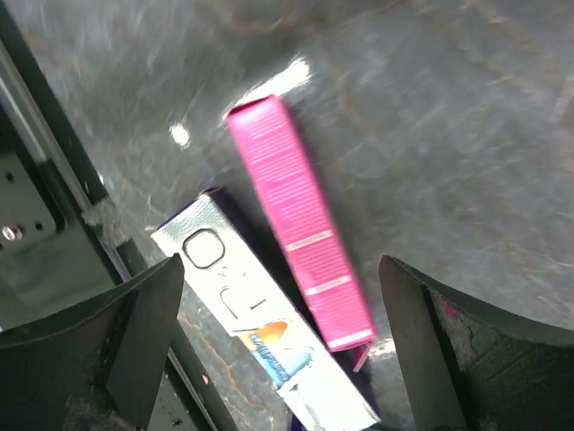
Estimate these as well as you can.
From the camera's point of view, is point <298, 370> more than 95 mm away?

Yes

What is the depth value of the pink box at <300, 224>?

Around 205 mm

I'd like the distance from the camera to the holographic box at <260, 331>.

Around 222 mm

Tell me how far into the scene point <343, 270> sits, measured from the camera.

Around 209 mm

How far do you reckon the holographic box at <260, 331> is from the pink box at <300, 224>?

Around 75 mm

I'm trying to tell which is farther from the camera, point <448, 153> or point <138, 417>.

Point <448, 153>

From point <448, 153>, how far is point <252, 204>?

Around 133 mm

